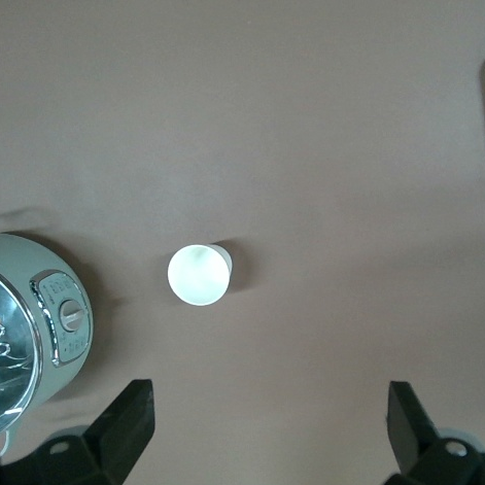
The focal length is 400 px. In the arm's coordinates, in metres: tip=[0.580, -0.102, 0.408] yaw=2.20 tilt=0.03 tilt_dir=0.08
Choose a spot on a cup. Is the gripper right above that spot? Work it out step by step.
Cup: pixel (200, 268)
Going straight down, the gripper lands at: (292, 263)
Offset right in the picture ≈ -0.119 m
Offset up in the picture ≈ 0.003 m
Picture right, in the arm's axes = (cos(yaw), sin(yaw)) = (cos(2.20), sin(2.20)) = (-0.589, 0.808)
Picture up, in the arm's axes = (-sin(yaw), cos(yaw)) = (-0.808, -0.589)
Move = offset right × picture right + offset up × picture up = -0.119 × (-0.589, 0.808) + 0.003 × (-0.808, -0.589) = (0.068, -0.098) m
New position = tip + move = (0.580, -0.102) + (0.068, -0.098) = (0.648, -0.200) m
Length of the move = √(0.068² + (-0.098)²) = 0.119 m
Lined up (within 0.02 m)? 0.119 ≥ 0.02, so no
